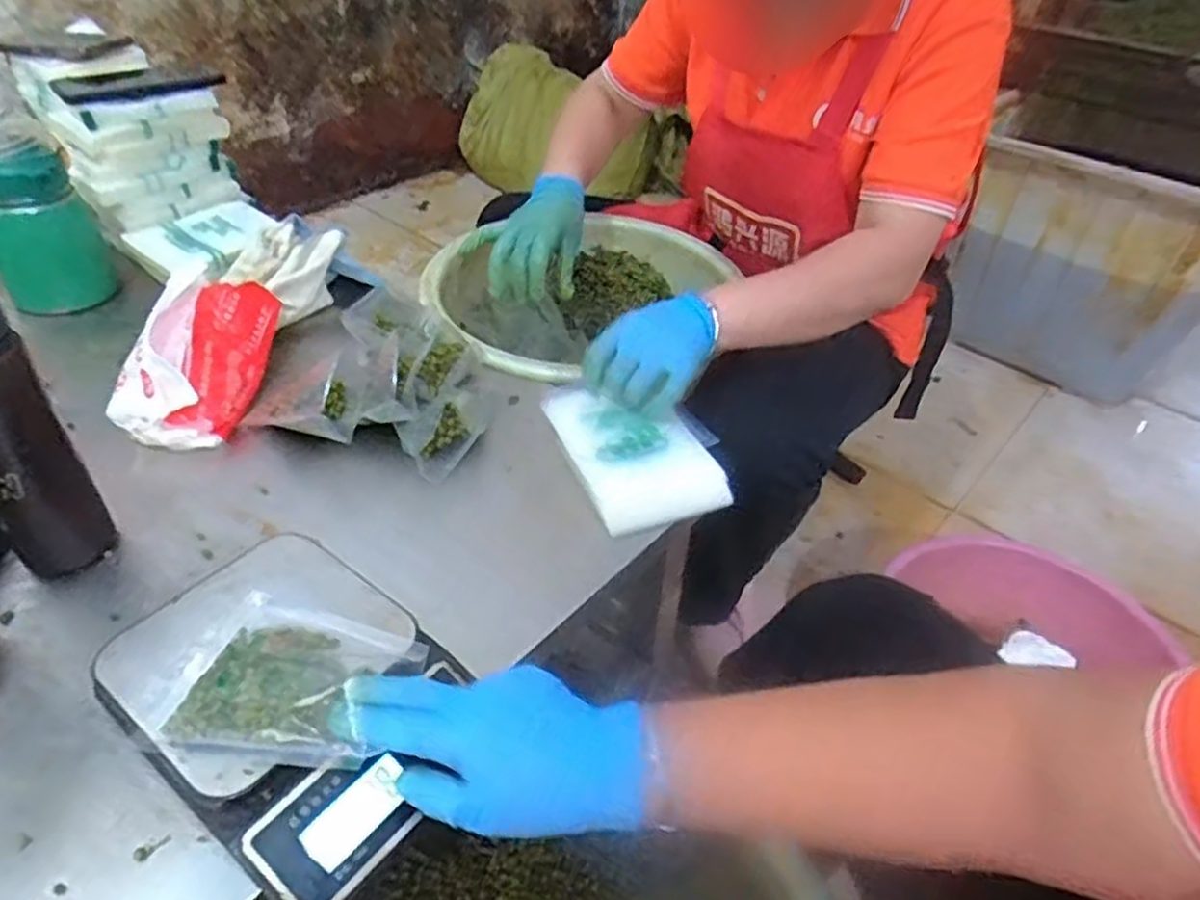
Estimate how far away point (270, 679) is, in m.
0.404
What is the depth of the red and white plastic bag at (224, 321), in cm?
74.5
